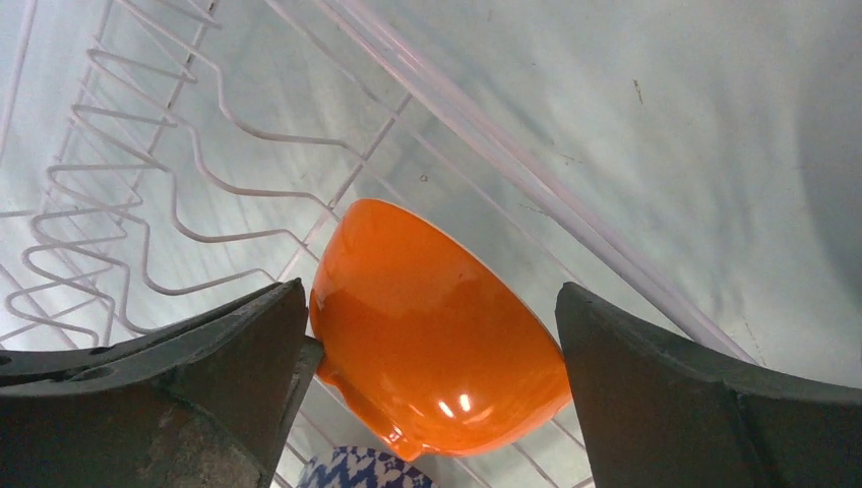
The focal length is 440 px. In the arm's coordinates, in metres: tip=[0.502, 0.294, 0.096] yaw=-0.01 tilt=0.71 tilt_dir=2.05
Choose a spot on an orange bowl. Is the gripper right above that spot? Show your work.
Orange bowl: at (437, 336)
Spot straight below the gripper: (430, 293)
Offset right in the picture: about 0.006 m
Offset up in the picture: about -0.010 m
Picture right, in the arm's axes = (cos(yaw), sin(yaw)) = (cos(-0.01), sin(-0.01)) = (1.000, -0.010)
Picture up, in the arm's axes = (-sin(yaw), cos(yaw)) = (0.010, 1.000)
Move = offset right * picture right + offset up * picture up = 0.006 * (1.000, -0.010) + (-0.010) * (0.010, 1.000) = (0.006, -0.010) m
Target = tip + move = (0.502, 0.294) + (0.006, -0.010) = (0.508, 0.284) m
Distance to move = sqrt(0.006^2 + (-0.010)^2) = 0.012 m
Lined up (within 0.02 m)? 0.012 < 0.02, so yes
